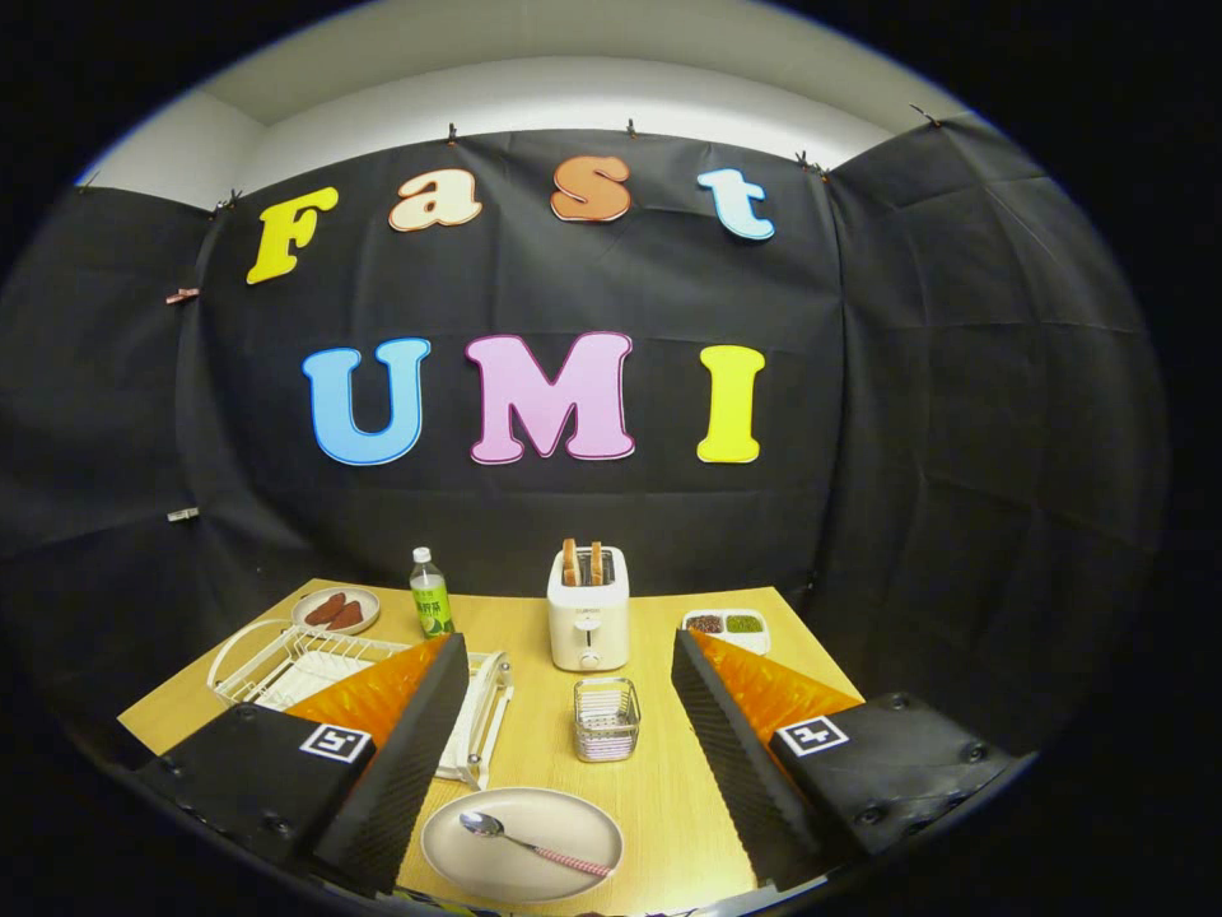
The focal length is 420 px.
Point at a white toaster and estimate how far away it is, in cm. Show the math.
Pixel: (587, 609)
Endpoints: (550, 609), (628, 608)
Size in pixels = sqrt((628 - 550)**2 + (609 - 608)**2) = 78 px
Actual size ~ 10.9 cm
Depth = focal length * actual size / size in pixels = 420 * 10.9 / 78 = 58.7 cm
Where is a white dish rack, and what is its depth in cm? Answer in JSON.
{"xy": [308, 665], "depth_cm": 50.7}
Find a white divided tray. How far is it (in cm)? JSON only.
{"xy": [736, 628], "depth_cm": 66.2}
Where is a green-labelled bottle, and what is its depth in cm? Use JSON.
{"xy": [430, 592], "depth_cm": 62.2}
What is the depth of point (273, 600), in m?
0.893
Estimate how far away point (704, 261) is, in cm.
81.2
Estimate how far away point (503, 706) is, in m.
0.495
